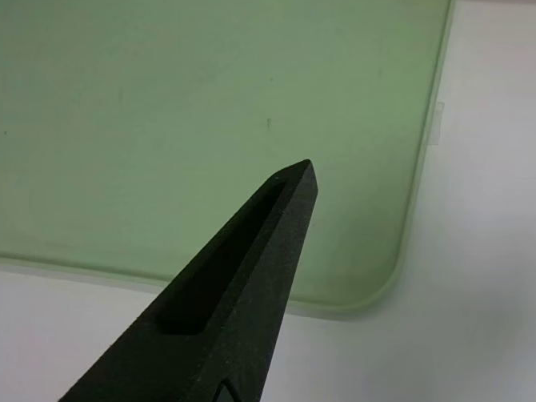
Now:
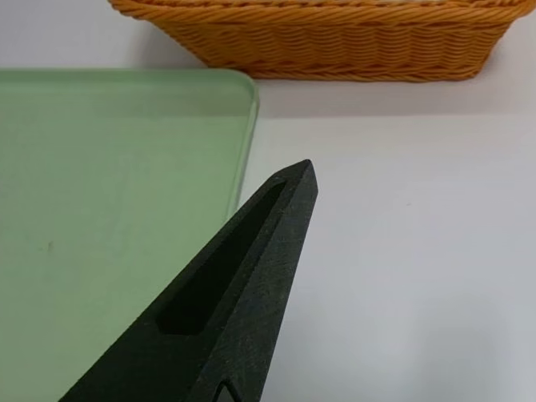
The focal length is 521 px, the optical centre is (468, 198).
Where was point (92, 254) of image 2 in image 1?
[304, 135]
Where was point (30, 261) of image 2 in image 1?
[253, 134]
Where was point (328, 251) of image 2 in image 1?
[524, 163]
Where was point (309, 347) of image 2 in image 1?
[500, 263]
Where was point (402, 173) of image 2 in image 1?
out of view
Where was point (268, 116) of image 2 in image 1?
out of view
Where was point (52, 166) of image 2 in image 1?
[266, 38]
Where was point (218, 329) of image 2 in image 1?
on the gripper
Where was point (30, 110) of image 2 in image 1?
out of view
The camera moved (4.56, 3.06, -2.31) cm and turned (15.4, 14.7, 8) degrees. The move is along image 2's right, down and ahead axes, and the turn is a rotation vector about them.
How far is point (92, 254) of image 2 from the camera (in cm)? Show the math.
Same point in image 1: (304, 135)
Lens distortion: small
With the camera's turn undone = (304, 135) rotated by (-15.4, -14.7, -8) degrees = (139, 315)
Parallax in y = 315 − 254 = 61 px
Pixels from centre = 315 − 198 = 117 px
Depth = (focal length × move down − pixels from centre × move ahead) / parallax = (521 × 3.06 − 117 × (-2.31)) / 61 = (1594.26 − (-270.27)) / 61 = 1864.53 / 61 = 30.6 cm
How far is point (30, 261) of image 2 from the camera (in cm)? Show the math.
Same point in image 1: (253, 134)
Lens distortion: too large to triangulate
Depth ≈ 30.7 cm
